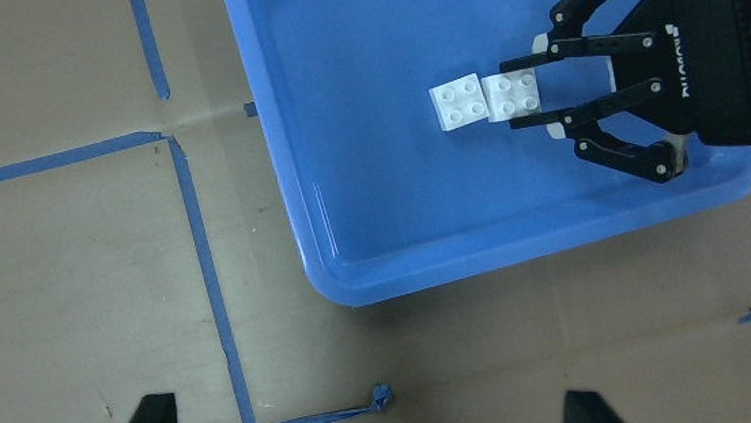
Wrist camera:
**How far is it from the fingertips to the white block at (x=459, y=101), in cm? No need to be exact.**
The fingertips are 31 centimetres from the white block at (x=459, y=101).

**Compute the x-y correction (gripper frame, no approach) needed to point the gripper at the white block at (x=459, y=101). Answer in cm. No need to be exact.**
To center the white block at (x=459, y=101) on the tool axis, the gripper moves 8 centimetres to the right and 7 centimetres up.

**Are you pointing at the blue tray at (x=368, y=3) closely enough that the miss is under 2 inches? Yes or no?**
No.

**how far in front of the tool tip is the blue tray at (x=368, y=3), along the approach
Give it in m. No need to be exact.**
Still 0.32 metres.

